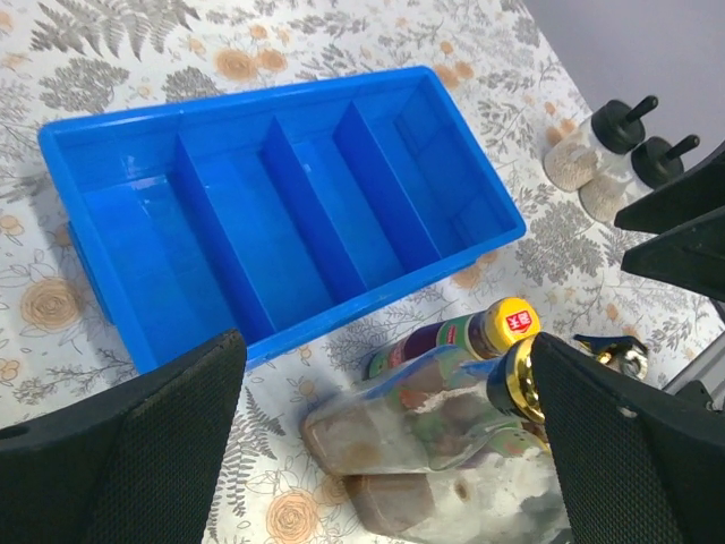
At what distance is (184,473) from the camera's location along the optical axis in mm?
106

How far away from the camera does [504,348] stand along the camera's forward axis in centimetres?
27.3

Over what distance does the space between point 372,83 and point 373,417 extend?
31.1 centimetres

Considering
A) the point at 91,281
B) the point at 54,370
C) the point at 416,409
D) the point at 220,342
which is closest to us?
the point at 220,342

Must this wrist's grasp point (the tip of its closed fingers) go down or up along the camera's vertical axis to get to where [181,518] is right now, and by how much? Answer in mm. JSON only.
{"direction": "down", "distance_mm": 32}

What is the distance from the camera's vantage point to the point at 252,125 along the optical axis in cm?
42.6

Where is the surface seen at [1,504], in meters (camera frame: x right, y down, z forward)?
(-0.042, 0.027, 0.059)

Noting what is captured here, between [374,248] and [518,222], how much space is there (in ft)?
0.46

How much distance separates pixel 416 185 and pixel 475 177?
0.08 meters

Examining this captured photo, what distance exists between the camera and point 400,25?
2.053 ft

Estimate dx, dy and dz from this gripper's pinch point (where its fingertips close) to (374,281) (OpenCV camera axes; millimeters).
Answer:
(4, -11, 318)

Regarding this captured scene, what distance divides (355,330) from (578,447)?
0.34 metres

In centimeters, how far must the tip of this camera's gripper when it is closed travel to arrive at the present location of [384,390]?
12.9

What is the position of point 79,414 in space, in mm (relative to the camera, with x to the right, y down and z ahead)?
(-49, 25, 87)

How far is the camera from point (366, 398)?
290 millimetres

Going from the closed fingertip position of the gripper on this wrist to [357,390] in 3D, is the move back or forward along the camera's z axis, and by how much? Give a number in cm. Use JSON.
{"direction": "forward", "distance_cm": 17.0}

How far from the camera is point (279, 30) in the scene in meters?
0.55

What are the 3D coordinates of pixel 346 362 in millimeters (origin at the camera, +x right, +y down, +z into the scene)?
(-14, 80, 433)

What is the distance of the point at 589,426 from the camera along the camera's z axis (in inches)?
4.01

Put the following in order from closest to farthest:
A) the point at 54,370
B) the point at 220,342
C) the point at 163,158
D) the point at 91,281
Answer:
the point at 220,342, the point at 54,370, the point at 91,281, the point at 163,158

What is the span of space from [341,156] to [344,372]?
0.22 m

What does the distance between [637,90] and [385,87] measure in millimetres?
476

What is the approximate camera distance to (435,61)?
2.051 ft

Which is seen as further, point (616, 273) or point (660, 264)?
point (616, 273)

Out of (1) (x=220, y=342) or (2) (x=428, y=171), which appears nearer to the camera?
(1) (x=220, y=342)

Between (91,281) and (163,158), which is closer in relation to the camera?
(91,281)

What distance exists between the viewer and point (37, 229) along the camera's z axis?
0.38 meters
